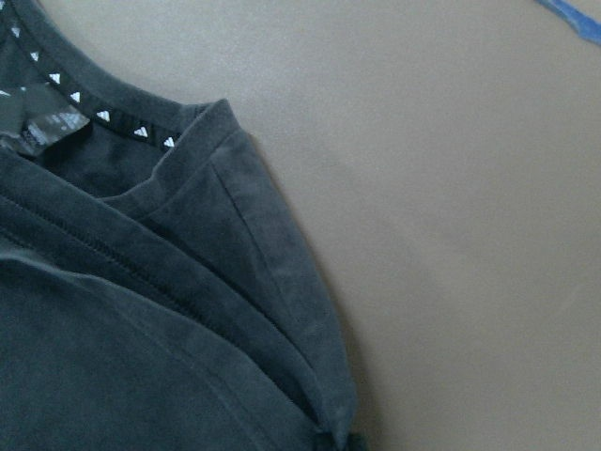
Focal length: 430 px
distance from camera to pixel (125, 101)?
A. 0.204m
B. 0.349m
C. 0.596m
A.
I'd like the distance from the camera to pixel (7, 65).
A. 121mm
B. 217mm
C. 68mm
B.
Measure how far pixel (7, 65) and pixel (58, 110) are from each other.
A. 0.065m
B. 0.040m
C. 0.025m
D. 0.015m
B.
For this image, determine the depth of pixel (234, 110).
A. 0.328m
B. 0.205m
B.
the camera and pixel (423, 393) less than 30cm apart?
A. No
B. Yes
B.
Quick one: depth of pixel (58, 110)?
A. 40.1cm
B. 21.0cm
B.
